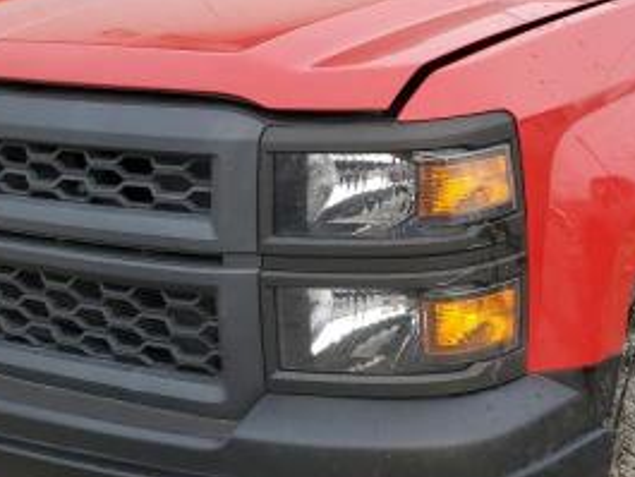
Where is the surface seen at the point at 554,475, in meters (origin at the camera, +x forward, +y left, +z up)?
(1.81, -0.36, -0.36)

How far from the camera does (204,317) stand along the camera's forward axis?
6.11 feet

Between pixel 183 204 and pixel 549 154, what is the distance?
0.56 metres

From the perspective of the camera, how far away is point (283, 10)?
2.05 metres

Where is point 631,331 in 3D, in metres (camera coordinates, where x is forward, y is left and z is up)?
(2.14, -0.57, -0.17)

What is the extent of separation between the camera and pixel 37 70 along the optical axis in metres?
1.98

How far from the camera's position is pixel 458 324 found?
1756mm

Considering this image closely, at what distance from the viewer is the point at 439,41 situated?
1.83 metres

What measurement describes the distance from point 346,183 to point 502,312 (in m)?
0.30

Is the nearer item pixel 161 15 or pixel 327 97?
pixel 327 97

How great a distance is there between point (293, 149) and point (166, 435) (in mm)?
476

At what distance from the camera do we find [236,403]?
71.7 inches

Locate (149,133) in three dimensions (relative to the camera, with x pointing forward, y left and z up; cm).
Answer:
(181, 24, 16)

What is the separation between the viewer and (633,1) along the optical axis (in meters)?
2.13

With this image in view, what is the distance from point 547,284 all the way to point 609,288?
0.46 feet

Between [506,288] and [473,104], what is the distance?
28 cm

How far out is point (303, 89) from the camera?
5.72 ft

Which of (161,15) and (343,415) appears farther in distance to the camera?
(161,15)

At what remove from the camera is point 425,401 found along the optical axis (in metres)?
1.77

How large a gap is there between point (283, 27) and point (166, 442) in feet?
2.19
